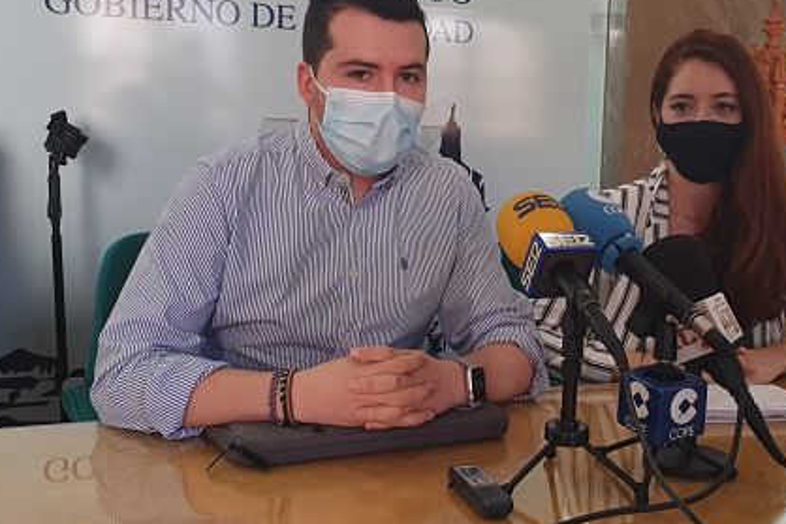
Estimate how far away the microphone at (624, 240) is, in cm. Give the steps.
Opposite edges: (564, 195), (734, 344)
Physical span across the view ≈ 23.8 cm
Span in the image = √((734 - 564)² + (344 - 195)²) = 226 px
Focal length ≈ 940 px
Depth = focal length · physical span / span in the image = 940 · 23.8 / 226 = 99.0 cm
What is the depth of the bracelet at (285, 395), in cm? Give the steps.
Opposite edges: (287, 371), (286, 425)
Physical span across the view ≈ 6.1 cm
Span in the image = √((287 - 286)² + (425 - 371)²) = 54 px
Depth = focal length · physical span / span in the image = 940 · 6.1 / 54 = 106.2 cm
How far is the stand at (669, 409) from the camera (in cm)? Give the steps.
Opposite edges: (631, 318), (692, 480)
Physical span across the view ≈ 18.8 cm
Span in the image = √((692 - 631)² + (480 - 318)²) = 173 px
Depth = focal length · physical span / span in the image = 940 · 18.8 / 173 = 102.2 cm
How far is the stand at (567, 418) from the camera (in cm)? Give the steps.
Opposite edges: (567, 300), (647, 502)
Physical span across the view ≈ 22.0 cm
Span in the image = √((647 - 567)² + (502 - 300)²) = 217 px
Depth = focal length · physical span / span in the image = 940 · 22.0 / 217 = 95.3 cm
